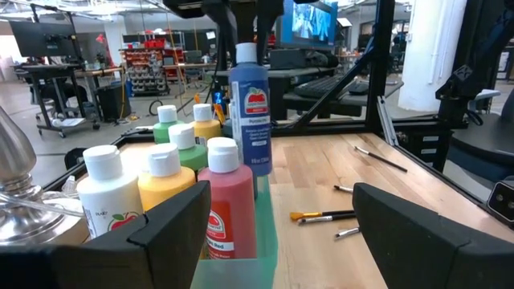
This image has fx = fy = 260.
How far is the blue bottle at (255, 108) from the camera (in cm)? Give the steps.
Physical span ≈ 4.4 cm
Endpoints: (232, 110), (269, 108)
Span in the image = √((269 − 232)² + (110 − 108)²) = 37 px
Distance = focal length × physical span ÷ span in the image = 260 × 4.4 ÷ 37 = 30.9 cm
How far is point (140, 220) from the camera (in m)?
0.071
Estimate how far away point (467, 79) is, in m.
0.779
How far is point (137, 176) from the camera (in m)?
0.252
